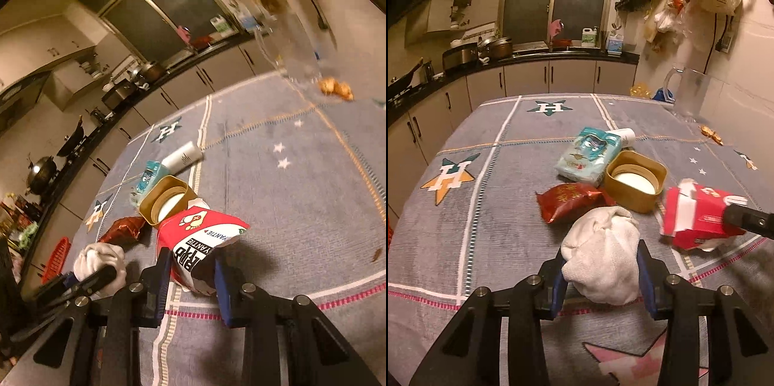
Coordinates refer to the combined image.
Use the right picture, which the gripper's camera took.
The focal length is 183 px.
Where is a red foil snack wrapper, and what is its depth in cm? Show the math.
Position in the image: (570, 199)
Edges: (540, 212), (600, 189)
Size in the image = √((600 - 540)² + (212 - 189)²) = 64 px
Actual size ≈ 5.7 cm
Depth = focal length · actual size / size in the image = 183 · 5.7 / 64 = 16.3 cm
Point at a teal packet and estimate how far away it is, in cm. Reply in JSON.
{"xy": [591, 154], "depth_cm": 20.6}
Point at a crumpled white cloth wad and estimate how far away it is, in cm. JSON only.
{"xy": [602, 252], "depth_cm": 9.1}
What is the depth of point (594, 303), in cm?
12.5
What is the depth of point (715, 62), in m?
0.48
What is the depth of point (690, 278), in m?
0.15
